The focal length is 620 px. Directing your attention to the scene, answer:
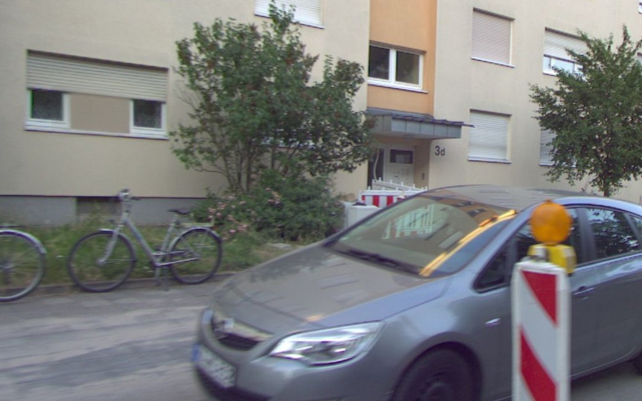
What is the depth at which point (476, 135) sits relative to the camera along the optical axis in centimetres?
1735

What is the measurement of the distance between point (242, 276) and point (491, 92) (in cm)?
1471

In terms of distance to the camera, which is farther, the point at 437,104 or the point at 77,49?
the point at 437,104

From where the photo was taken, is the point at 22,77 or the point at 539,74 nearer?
the point at 22,77

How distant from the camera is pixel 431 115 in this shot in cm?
1649

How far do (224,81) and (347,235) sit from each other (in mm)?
6723

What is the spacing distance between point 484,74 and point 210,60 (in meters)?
9.10

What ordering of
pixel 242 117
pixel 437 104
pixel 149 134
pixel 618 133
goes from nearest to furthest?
1. pixel 242 117
2. pixel 149 134
3. pixel 618 133
4. pixel 437 104

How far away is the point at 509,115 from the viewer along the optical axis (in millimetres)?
17923

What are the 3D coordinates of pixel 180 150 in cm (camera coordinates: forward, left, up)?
(1161, 247, 86)

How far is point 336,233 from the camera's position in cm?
479

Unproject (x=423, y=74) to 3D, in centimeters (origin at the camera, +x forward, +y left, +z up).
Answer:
(1672, -281, 331)

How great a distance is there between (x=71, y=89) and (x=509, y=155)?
38.4 ft

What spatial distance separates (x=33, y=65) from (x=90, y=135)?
4.90 feet

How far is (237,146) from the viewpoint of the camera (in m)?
12.8

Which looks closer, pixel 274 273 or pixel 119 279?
pixel 274 273

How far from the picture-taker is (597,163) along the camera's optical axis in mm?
14964

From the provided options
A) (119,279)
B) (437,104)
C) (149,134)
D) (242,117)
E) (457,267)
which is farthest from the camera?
(437,104)

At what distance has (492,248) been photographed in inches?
148

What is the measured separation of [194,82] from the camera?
12399mm

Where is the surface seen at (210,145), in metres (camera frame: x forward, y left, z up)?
(13.43, 2.26, 1.10)

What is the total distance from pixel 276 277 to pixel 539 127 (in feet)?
53.4

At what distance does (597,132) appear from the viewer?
1513 centimetres
